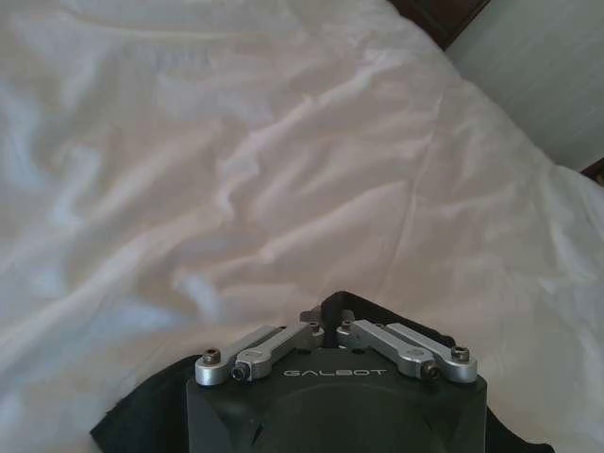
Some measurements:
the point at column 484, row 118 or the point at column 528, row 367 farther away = the point at column 484, row 118
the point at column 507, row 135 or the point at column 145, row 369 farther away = the point at column 507, row 135
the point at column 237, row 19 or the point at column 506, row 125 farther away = the point at column 506, row 125
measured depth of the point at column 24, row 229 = 23.3 cm
